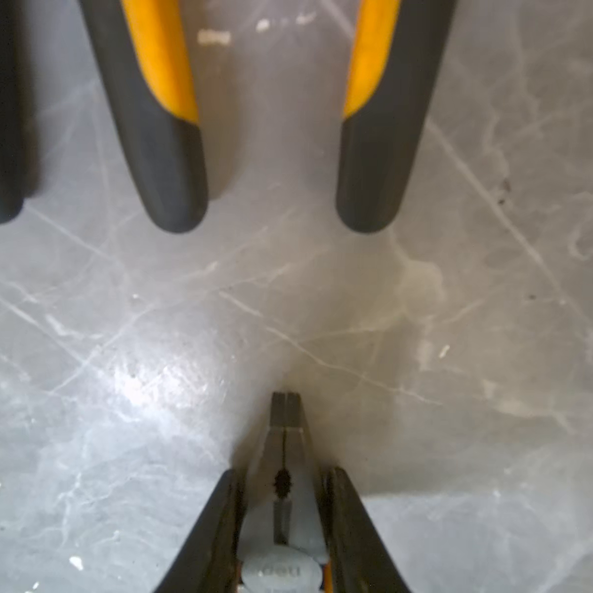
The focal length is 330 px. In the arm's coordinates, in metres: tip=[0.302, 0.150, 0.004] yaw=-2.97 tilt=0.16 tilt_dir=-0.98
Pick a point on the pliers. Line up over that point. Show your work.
Pliers: pixel (284, 534)
Going straight down, the gripper lands at: (278, 488)
Gap right in the picture ≈ 0.002 m
Gap up in the picture ≈ 0.002 m
Picture right, in the arm's axes = (cos(yaw), sin(yaw)) = (cos(-2.97), sin(-2.97)) = (-0.985, -0.171)
Picture up, in the arm's axes = (-sin(yaw), cos(yaw)) = (0.171, -0.985)
Move = gap right × picture right + gap up × picture up = 0.002 × (-0.985, -0.171) + 0.002 × (0.171, -0.985) = (-0.002, -0.002) m
Target = tip + move = (0.302, 0.150) + (-0.002, -0.002) = (0.300, 0.148) m
Distance to move = √((-0.002)² + (-0.002)²) = 0.003 m
Lined up before moving (within 0.02 m)? 0.003 < 0.02, so yes
